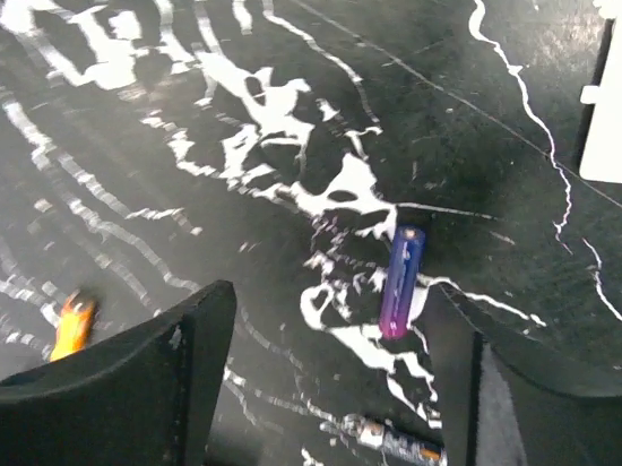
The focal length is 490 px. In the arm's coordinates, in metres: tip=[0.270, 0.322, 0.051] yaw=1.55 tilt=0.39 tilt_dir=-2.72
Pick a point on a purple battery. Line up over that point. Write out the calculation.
Purple battery: pixel (407, 239)
Going straight down, the gripper lands at: (344, 246)
Error right in the image ≈ 0.022 m
Error up in the image ≈ 0.007 m
Image right, in the arm's axes = (cos(yaw), sin(yaw)) = (cos(1.55), sin(1.55)) = (0.021, 1.000)
Image up, in the arm's axes = (-sin(yaw), cos(yaw)) = (-1.000, 0.021)
Move = error right × image right + error up × image up = 0.022 × (0.021, 1.000) + 0.007 × (-1.000, 0.021) = (-0.007, 0.022) m
Target = tip + move = (0.270, 0.322) + (-0.007, 0.022) = (0.263, 0.344) m
Length of the move = √((-0.007)² + 0.022²) = 0.023 m
Lined up already (within 0.02 m)? 0.023 ≥ 0.02, so no
